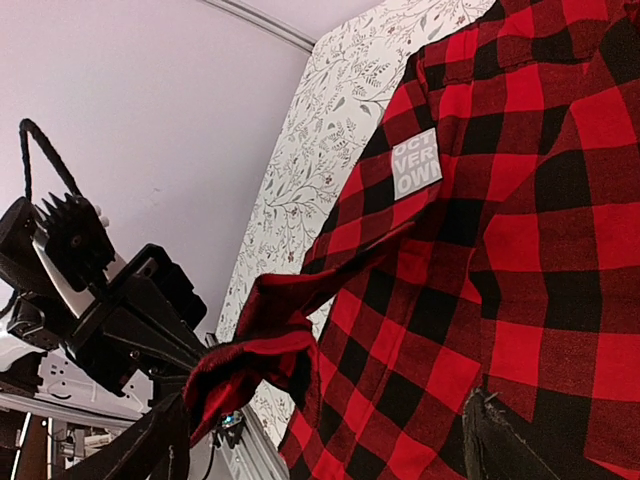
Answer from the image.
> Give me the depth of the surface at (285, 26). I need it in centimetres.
Close to 67.6 centimetres.
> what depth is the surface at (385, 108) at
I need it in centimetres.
40.1 centimetres.
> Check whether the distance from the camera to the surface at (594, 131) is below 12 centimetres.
No.
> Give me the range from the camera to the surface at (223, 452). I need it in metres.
Around 0.529 metres.
